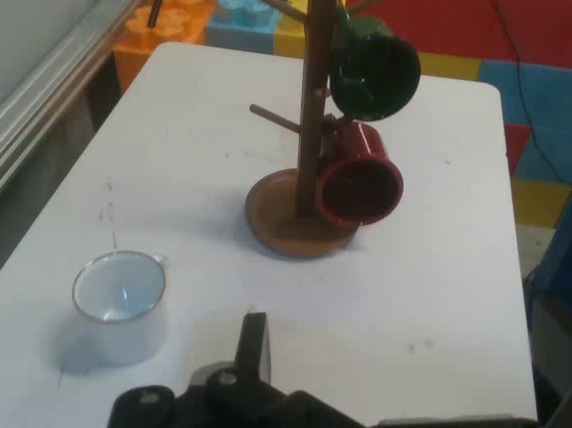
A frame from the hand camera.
- camera distance: the surface at (x=87, y=134) less than the surface at (x=264, y=96)?
- no
- camera distance: the surface at (x=206, y=67) less than the surface at (x=246, y=242)?
- no
- Is the camera more than 2000 millimeters away from the surface at (x=26, y=204)?
- no
- Estimate depth: the surface at (x=404, y=3).
- 1209 millimeters
- What is the distance between the camera and the surface at (x=162, y=16)?
- 1252 millimeters
- how far away is the surface at (x=246, y=242) from the surface at (x=206, y=67)
- 407 millimeters
